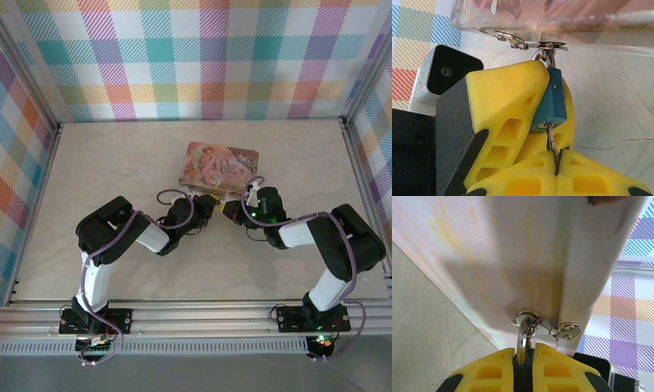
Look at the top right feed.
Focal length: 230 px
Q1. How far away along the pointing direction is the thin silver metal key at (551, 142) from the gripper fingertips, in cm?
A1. Around 0.8 centimetres to go.

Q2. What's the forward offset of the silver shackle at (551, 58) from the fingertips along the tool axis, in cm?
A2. 3.4 centimetres ahead.

